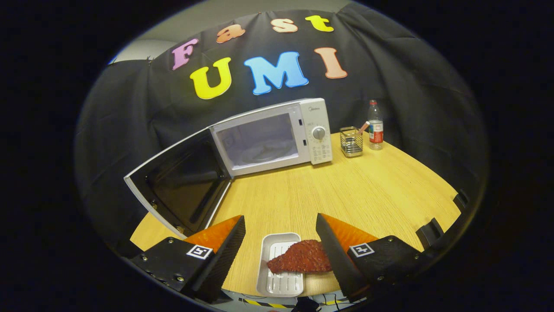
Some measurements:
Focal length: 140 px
camera-to-table at (346, 186) distance = 334 mm
distance point (233, 183) to point (339, 154) = 404 mm
point (339, 154) depth = 485 mm
d_depth(point (233, 183), point (394, 189)) = 222 mm
